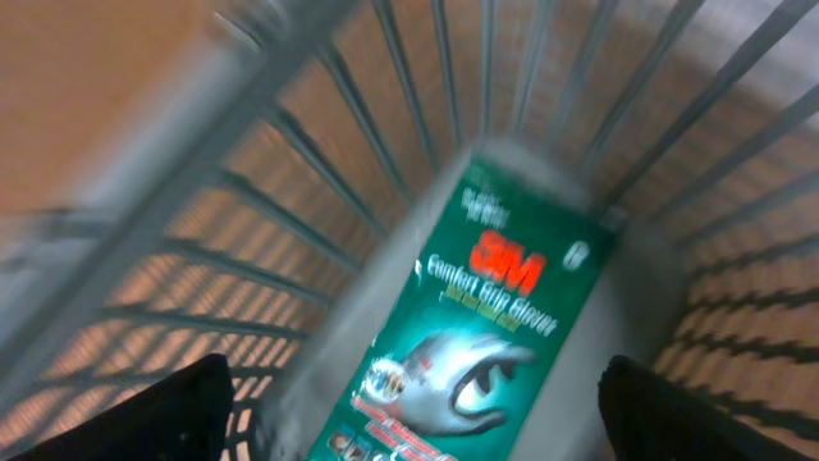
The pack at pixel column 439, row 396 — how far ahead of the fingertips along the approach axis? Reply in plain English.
The fingertips would come level with the pack at pixel column 439, row 396 after a forward move of 16.7cm.
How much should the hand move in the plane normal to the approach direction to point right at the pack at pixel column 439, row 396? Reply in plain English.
To center the pack at pixel column 439, row 396 on the tool axis, the gripper moves 2.2cm to the right and 19.0cm down.
